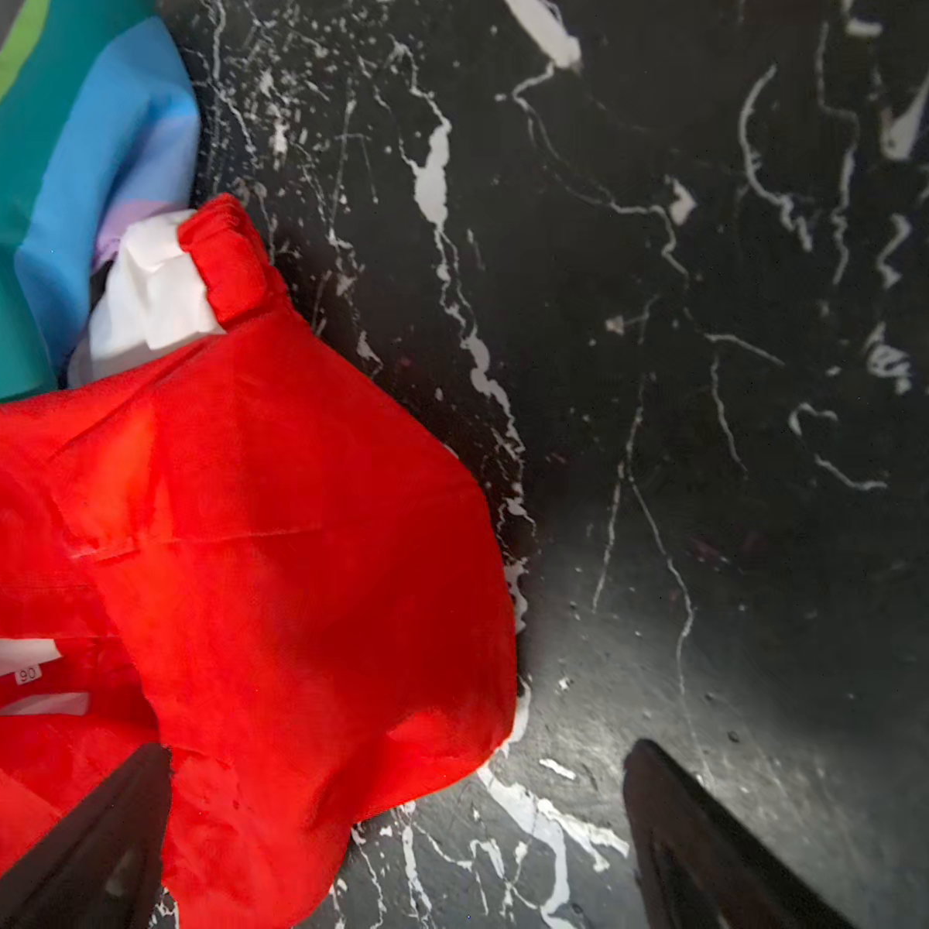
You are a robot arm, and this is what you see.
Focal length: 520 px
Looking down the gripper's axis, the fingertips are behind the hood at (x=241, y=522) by 4.8 cm.
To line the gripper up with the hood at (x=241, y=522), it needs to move 4.1 cm to the left.
